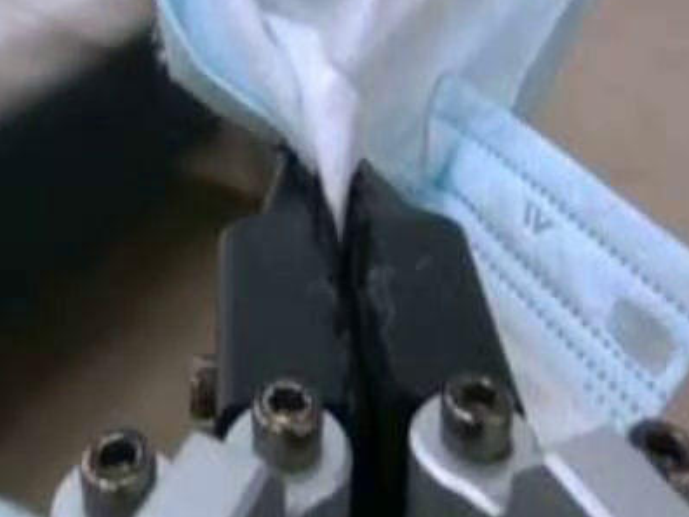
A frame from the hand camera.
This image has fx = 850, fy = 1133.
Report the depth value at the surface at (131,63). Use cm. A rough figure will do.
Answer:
103 centimetres from the camera.
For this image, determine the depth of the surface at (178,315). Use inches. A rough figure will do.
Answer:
Close to 46 inches.
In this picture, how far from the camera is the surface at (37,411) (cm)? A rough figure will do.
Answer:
Somewhere near 106 centimetres.
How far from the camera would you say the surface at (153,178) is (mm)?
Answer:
The surface at (153,178) sits about 1112 millimetres away.
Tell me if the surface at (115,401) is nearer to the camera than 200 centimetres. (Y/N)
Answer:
Y
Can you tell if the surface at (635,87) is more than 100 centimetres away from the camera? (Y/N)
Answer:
Y
